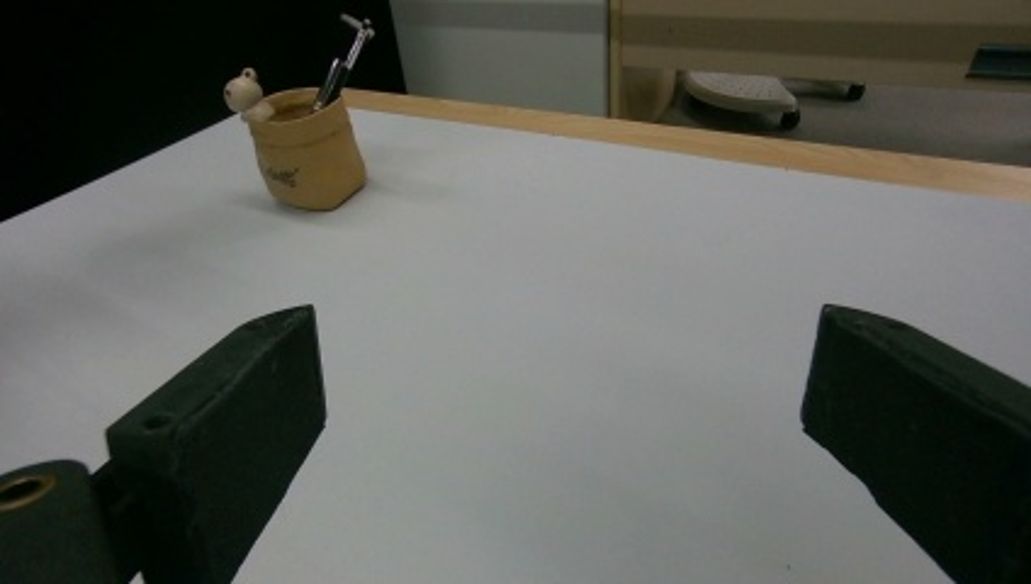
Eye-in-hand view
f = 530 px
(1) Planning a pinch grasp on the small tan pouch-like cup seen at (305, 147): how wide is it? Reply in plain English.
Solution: It's about 78mm across.
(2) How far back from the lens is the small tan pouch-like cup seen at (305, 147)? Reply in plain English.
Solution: 394mm, roughly.
